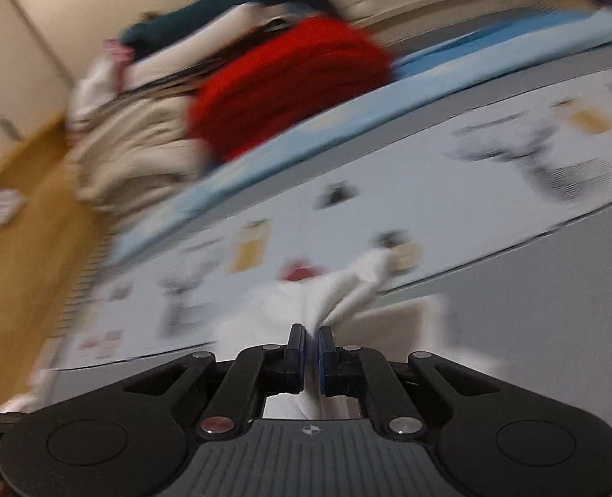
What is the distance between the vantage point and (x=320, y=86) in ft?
2.46

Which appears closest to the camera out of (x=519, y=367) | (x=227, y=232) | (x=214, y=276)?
(x=519, y=367)

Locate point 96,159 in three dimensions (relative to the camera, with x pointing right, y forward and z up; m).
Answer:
(-0.766, 0.956, 0.328)

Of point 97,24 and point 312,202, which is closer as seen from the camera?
point 312,202

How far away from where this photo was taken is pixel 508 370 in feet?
0.67

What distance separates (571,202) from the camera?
261 millimetres

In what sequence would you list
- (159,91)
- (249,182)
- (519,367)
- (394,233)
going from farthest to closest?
(159,91) → (249,182) → (394,233) → (519,367)

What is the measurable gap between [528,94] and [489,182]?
0.897ft

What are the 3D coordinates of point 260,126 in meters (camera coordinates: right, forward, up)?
(-0.127, 0.842, 0.340)

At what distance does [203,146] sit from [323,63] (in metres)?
0.44

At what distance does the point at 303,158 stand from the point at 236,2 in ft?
1.95

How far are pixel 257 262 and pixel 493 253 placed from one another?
343 mm

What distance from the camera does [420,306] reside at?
0.29 metres

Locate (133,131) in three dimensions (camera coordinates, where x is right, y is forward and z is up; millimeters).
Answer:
(-564, 885, 385)

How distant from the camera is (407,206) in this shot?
407mm

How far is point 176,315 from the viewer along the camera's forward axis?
523mm

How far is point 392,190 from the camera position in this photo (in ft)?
1.47

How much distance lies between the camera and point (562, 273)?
0.738 feet

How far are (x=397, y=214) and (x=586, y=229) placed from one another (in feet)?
0.79

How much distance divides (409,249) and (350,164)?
26.2cm

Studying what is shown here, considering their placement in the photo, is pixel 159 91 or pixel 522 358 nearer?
pixel 522 358

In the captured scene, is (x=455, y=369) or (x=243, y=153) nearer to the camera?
(x=455, y=369)

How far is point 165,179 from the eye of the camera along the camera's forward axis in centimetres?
93.9
